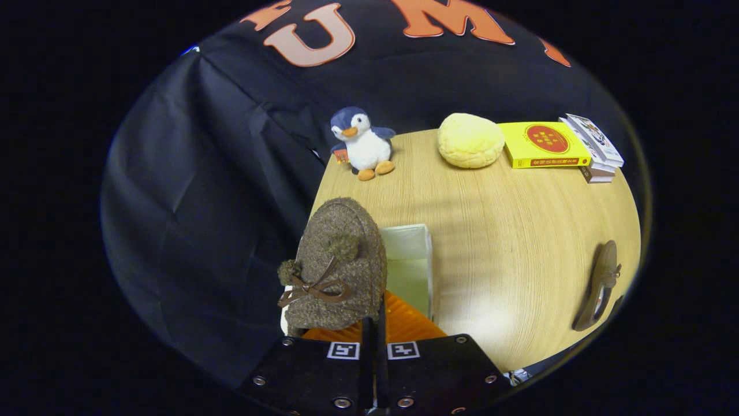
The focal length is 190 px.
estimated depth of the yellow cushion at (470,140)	357 mm
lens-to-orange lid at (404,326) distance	91 mm
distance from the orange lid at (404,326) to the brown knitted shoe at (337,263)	63 mm
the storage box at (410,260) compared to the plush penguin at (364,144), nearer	The storage box
